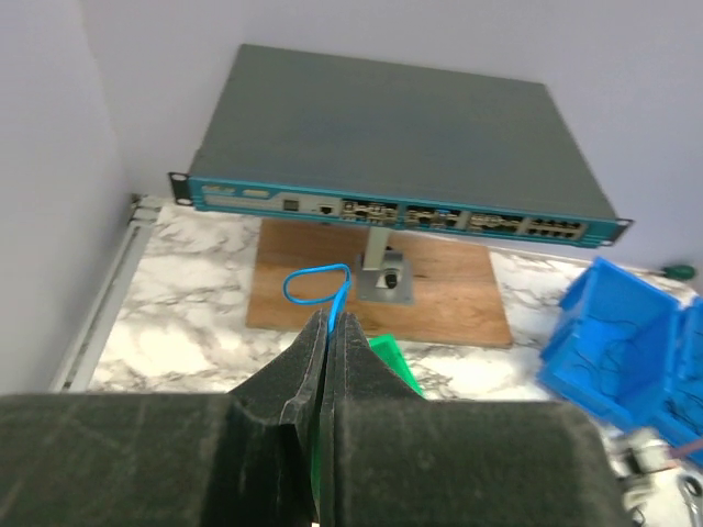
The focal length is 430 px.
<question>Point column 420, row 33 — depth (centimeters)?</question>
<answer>approximately 57.6 centimeters</answer>
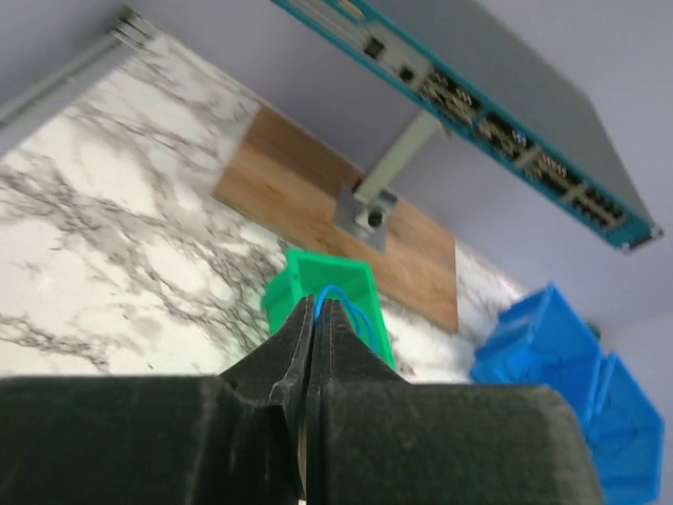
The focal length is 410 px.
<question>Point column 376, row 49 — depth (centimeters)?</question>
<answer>approximately 34.7 centimeters</answer>
